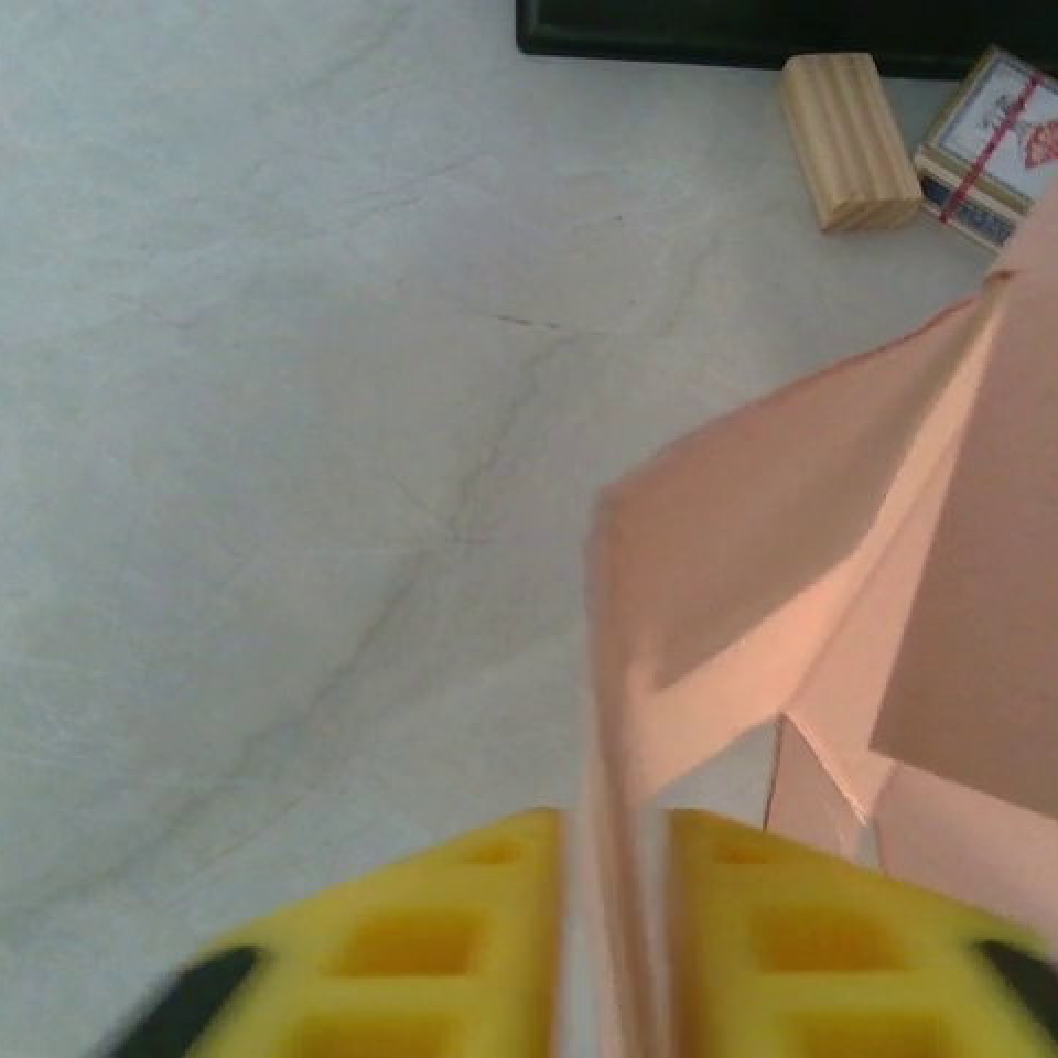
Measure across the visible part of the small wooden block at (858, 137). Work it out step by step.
Physical span ≈ 3.1 cm
Opposite edges: (801, 155), (895, 126)
Apparent span = √((895 − 801)² + (155 − 126)²) = 98 px
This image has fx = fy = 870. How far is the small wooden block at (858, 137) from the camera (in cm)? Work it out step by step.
Distance = focal length × physical span / apparent span = 870 × 3.1 / 98 = 27.5 cm
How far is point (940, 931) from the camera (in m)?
0.07
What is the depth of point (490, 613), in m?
0.22
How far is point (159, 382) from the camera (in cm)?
23.2
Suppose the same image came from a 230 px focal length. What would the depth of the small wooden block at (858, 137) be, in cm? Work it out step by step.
Distance = focal length × physical span / apparent span = 230 × 3.1 / 98 = 7.3 cm
